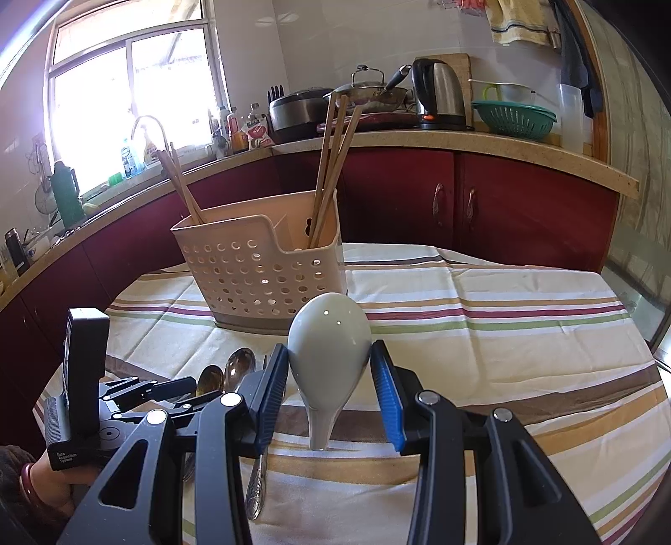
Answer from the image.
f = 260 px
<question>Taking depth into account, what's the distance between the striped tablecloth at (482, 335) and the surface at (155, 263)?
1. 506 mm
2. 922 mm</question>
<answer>2</answer>
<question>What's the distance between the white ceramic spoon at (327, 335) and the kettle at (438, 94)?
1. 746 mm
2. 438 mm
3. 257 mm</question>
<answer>1</answer>
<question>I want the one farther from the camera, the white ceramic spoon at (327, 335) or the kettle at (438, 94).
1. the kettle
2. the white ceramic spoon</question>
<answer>1</answer>
